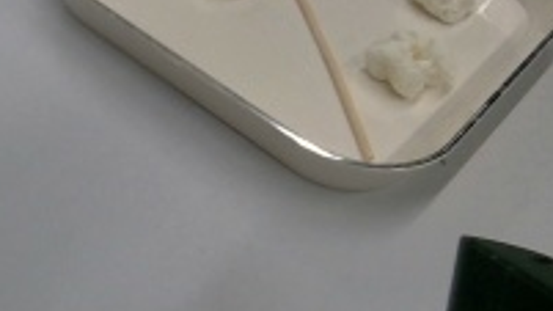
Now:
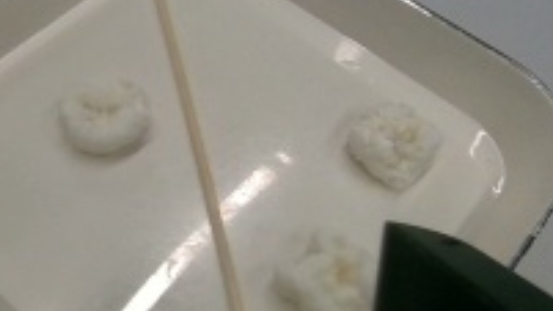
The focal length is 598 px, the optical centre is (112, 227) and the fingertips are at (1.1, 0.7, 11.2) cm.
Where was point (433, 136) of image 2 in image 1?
out of view
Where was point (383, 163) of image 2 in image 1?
out of view
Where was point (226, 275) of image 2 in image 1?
[328, 63]
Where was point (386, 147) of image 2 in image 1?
out of view
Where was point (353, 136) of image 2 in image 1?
out of view
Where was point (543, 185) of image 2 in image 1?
out of view
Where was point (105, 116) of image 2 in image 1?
out of view
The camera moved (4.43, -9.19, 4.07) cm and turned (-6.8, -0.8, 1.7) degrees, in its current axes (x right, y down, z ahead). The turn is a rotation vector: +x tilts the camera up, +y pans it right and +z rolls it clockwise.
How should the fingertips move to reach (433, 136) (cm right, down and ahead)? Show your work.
Same point in image 1: out of view, so can't triangulate
Estimated depth: about 15.8 cm
Right of the camera = (x - centre x) * depth / focal length = (433 - 112) * 15.8 / 598 = 8.5 cm
Down from the camera = (y - centre y) * depth / focal length = (136 - 227) * 15.8 / 598 = -2.4 cm
From the fingertips = (right, down, depth) - fingertips = (8.5, -2.4, 15.8) - (1.1, 0.7, 11.2) = (7.4, -3.1, 4.6) cm
Would the fingertips close on that exact spot? no
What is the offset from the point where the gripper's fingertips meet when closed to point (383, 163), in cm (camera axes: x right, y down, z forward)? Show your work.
Same point in image 1: out of view, so can't triangulate
Estimated depth: about 15.6 cm
Right of the camera = (x - centre x) * depth / focal length = (383 - 112) * 15.6 / 598 = 7.1 cm
Down from the camera = (y - centre y) * depth / focal length = (163 - 227) * 15.6 / 598 = -1.7 cm
From the fingertips = (right, down, depth) - fingertips = (7.1, -1.7, 15.6) - (1.1, 0.7, 11.2) = (6.0, -2.4, 4.4) cm
Would the fingertips close on that exact spot? no
